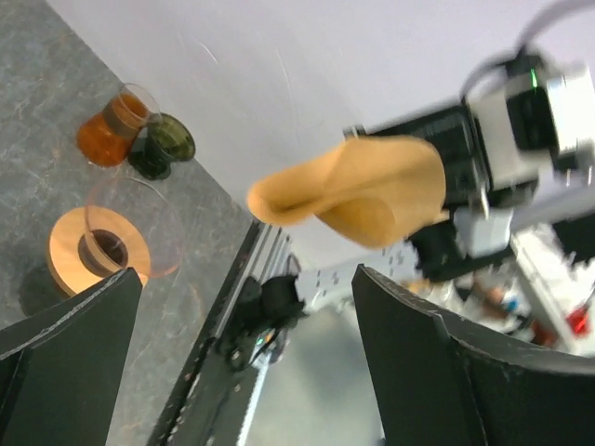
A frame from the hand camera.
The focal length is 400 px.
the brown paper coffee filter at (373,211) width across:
2.0in.
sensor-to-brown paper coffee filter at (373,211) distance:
8.4in.
